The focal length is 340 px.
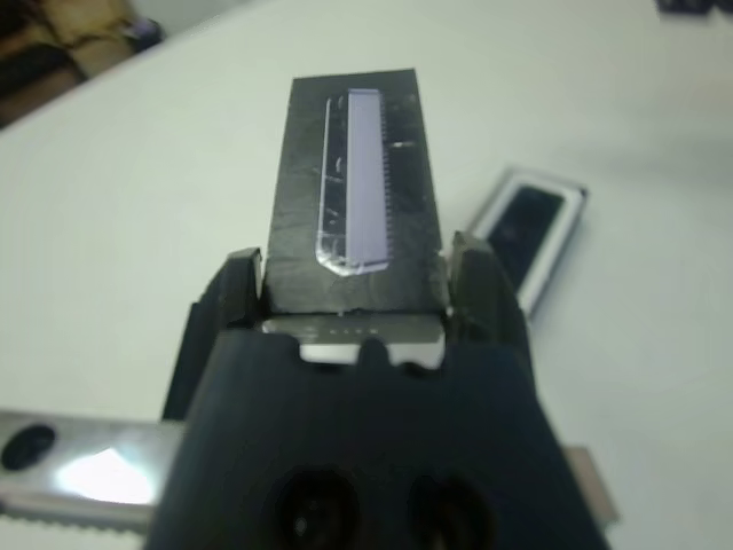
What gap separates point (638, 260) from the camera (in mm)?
191

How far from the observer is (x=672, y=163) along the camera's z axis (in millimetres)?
231

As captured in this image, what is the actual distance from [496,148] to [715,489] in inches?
9.26

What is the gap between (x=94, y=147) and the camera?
0.35 meters

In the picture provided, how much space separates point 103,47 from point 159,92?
2453 mm

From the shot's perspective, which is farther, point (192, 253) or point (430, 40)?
point (430, 40)

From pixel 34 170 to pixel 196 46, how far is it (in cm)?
28.5

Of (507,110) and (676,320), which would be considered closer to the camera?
(676,320)

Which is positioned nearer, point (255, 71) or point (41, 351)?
point (41, 351)

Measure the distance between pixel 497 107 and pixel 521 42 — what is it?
0.14 meters

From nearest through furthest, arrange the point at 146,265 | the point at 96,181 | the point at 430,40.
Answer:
the point at 146,265, the point at 96,181, the point at 430,40

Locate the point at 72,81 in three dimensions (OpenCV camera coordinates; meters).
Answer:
(-1.569, -1.118, 1.899)

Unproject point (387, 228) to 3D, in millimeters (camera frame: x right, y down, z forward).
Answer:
(13, -15, 104)

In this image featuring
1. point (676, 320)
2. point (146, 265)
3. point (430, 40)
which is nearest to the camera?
point (676, 320)

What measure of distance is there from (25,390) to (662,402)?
0.33m

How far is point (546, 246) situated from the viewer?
0.593ft

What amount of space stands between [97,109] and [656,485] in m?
0.58

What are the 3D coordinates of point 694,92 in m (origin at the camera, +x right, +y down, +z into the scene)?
(0.300, -0.159, 0.277)

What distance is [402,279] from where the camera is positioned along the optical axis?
95 millimetres

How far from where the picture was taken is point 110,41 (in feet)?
6.90

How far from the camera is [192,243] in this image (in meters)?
0.24

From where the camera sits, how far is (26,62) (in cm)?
169.4

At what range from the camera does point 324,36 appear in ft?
1.47
